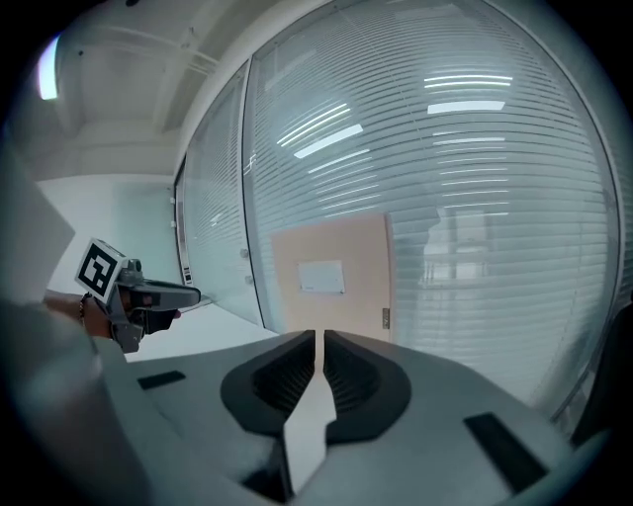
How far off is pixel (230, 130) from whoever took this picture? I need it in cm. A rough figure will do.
56 centimetres
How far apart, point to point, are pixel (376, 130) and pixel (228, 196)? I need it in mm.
607 millimetres
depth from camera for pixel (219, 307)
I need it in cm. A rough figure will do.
73 centimetres
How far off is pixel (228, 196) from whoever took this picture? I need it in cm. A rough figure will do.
58 centimetres
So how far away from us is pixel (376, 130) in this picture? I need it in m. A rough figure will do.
0.25 metres
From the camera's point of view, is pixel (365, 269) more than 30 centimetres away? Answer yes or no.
no
